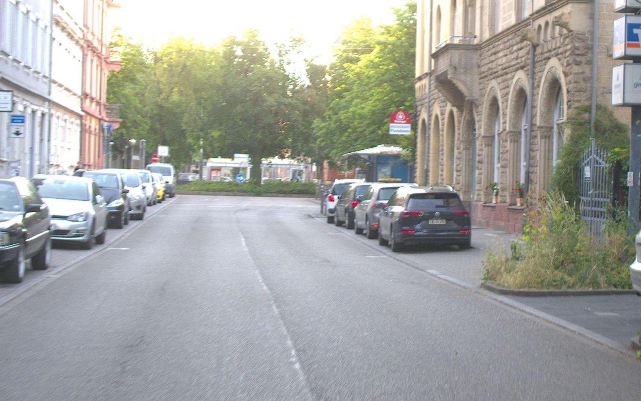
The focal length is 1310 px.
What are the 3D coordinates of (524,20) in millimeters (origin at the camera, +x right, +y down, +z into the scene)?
(5357, -4696, 34517)

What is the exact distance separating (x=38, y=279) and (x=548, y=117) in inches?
670

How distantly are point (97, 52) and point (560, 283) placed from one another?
55647 millimetres

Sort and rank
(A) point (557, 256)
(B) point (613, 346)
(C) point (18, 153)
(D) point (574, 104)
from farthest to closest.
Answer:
(C) point (18, 153) > (D) point (574, 104) > (A) point (557, 256) > (B) point (613, 346)

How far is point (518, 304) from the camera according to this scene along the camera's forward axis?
16904 millimetres

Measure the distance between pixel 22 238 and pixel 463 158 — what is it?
28.9 m

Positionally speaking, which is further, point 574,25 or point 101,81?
point 101,81

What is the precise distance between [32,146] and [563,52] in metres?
24.2

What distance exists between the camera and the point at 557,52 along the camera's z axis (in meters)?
31.0

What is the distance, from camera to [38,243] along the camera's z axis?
58.6 feet

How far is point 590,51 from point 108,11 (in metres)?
52.1

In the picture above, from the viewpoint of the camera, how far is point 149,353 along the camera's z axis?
36.2 feet

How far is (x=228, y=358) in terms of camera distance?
10948 millimetres

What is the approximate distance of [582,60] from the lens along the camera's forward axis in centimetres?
2867

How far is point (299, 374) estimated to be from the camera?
9.95 metres

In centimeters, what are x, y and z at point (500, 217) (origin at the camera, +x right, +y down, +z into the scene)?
(506, 46, 3702)

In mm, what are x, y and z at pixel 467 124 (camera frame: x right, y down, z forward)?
(4930, -2541, 44247)

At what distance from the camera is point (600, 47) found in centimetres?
2850

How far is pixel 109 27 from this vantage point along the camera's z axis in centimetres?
7696

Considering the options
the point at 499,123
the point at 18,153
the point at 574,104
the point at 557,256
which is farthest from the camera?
the point at 18,153

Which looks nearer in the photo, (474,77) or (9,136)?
(474,77)

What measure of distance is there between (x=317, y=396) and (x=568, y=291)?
9393mm

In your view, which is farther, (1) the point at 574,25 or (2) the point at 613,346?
(1) the point at 574,25
